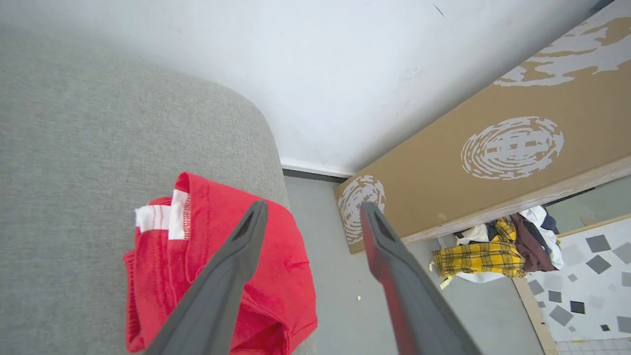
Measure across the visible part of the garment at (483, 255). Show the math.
True span ~ 28.6 cm
Endpoints: (438, 269), (514, 246)
Apparent span = sqrt((514 - 438)**2 + (269 - 246)**2) = 79 px
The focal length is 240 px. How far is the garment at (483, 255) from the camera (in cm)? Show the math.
Depth = focal length * true span / apparent span = 240 * 28.6 / 79 = 86.9 cm
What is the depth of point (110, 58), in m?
0.263
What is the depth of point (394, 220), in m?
0.669
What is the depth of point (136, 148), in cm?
22.9
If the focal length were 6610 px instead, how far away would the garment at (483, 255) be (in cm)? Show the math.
Depth = focal length * true span / apparent span = 6610 * 28.6 / 79 = 2393.0 cm
